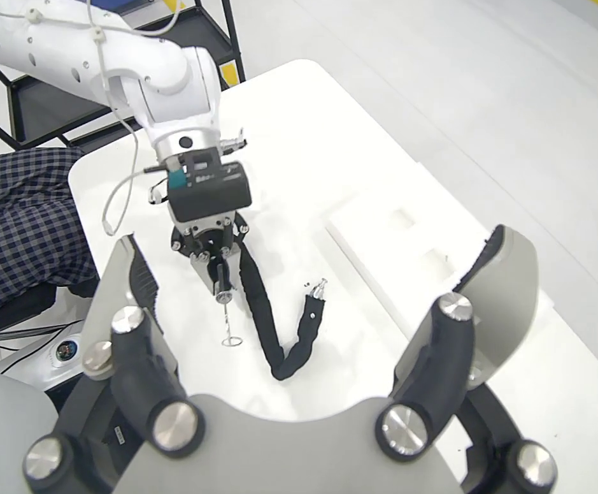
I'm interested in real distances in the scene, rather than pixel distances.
Input: Estimate the distance that separates point [373, 63] and point [546, 315].
Output: They're about 149 cm apart.
Input: Checking: how far is point [346, 213] from point [185, 253]?
Output: That's roughly 27 cm.
Input: Depth reading at point [51, 51]?
Output: 28 cm, roughly.
Input: What's the z-distance of point [440, 180] from the camera?
Output: Somewhere near 125 cm.
Input: Looking at this photo, what's the depth of point [185, 253]?
Output: Its depth is about 35 cm.
Input: What's the as-the-crow-flies distance from point [320, 308] to point [51, 51]?
Output: About 46 cm, straight-line.
